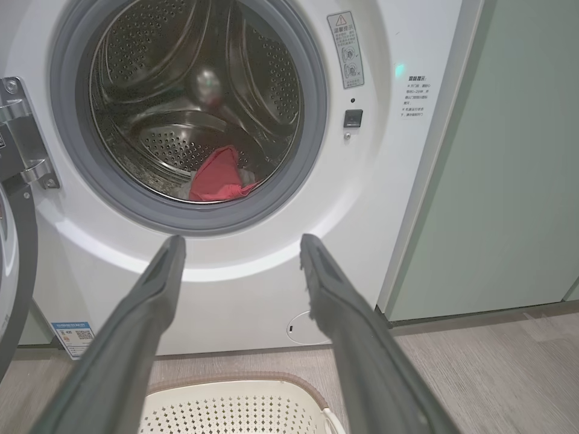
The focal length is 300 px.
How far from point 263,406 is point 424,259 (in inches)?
14.13

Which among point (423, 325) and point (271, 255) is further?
point (423, 325)

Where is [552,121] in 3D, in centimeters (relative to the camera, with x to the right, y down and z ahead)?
(36.2, -13.3, 43.4)

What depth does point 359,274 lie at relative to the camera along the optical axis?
524mm

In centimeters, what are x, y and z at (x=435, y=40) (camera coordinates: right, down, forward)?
(16.1, -19.6, 33.6)

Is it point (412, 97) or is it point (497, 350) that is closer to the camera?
point (412, 97)

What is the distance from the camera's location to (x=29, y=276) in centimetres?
31.9

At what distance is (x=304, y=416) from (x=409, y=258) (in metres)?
0.30

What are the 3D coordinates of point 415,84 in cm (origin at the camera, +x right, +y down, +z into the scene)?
(14.6, -15.6, 35.8)

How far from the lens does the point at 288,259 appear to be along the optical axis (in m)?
0.48

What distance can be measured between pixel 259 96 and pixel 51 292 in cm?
55.2

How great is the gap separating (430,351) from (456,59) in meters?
0.57

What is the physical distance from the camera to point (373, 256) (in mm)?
504

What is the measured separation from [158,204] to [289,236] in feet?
0.69

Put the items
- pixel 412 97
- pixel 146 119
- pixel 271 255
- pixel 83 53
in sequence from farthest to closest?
1. pixel 146 119
2. pixel 271 255
3. pixel 412 97
4. pixel 83 53

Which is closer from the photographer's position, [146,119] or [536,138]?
[536,138]

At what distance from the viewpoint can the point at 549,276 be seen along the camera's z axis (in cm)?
63.8

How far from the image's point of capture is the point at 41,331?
1.627ft

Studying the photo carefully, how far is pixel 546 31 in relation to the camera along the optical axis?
363mm

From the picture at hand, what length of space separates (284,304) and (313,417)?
0.17 meters

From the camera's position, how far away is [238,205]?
458mm

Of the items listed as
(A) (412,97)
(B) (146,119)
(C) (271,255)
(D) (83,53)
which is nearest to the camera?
(D) (83,53)

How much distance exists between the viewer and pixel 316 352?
25.34 inches
